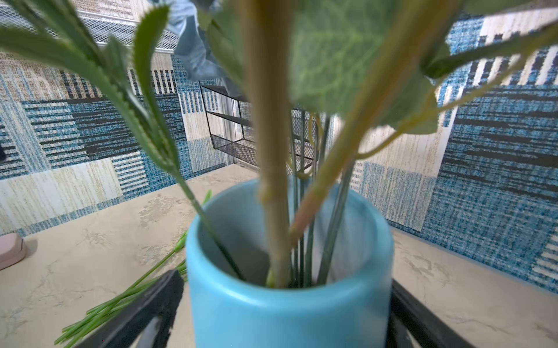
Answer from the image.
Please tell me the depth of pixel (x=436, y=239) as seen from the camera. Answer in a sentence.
It's about 0.378 m away.

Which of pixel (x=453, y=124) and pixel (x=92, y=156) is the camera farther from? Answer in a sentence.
The more distant is pixel (x=92, y=156).

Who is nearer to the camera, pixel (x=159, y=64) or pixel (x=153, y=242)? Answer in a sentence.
It's pixel (x=153, y=242).

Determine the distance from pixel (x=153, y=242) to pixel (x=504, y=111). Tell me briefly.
Estimated: 0.609 m.

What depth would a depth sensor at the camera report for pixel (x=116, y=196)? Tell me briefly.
Estimated at 0.567 m.

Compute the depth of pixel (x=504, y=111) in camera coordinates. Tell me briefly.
Depth: 0.279 m.

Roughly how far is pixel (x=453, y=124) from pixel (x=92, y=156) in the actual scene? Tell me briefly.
Around 0.794 m.

